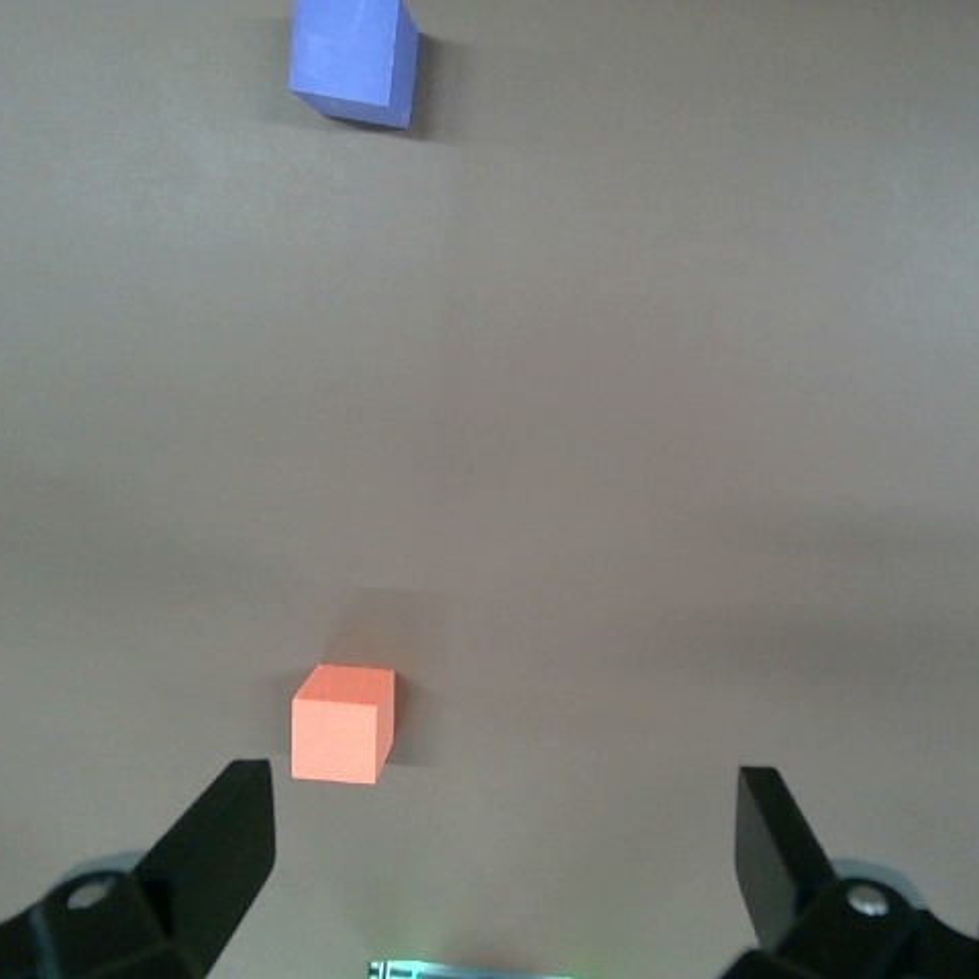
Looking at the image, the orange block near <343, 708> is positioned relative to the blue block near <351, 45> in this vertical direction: down.
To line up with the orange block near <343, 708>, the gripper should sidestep left.
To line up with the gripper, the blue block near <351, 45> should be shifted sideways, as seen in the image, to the right.
